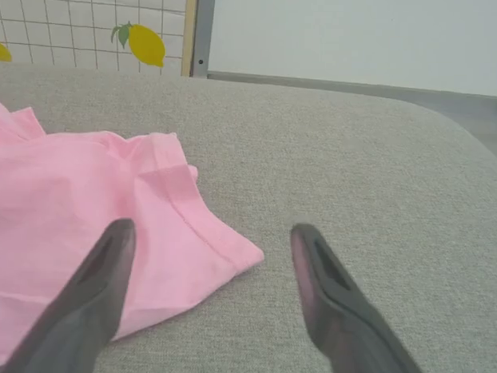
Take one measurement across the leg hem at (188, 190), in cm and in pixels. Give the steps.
Real span ≈ 9.5 cm
Edges: (154, 144), (247, 268)
Apparent span = sqrt((247 - 154)^2 + (268 - 144)^2) = 155 px
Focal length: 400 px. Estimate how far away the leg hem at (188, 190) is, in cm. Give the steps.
Distance = focal length * real span / apparent span = 400 * 9.5 / 155 = 24.5 cm
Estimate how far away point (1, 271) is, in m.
0.19
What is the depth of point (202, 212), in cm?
23.7
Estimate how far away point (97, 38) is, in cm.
87.7
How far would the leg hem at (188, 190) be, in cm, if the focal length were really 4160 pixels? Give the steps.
Distance = focal length * real span / apparent span = 4160 * 9.5 / 155 = 255.0 cm
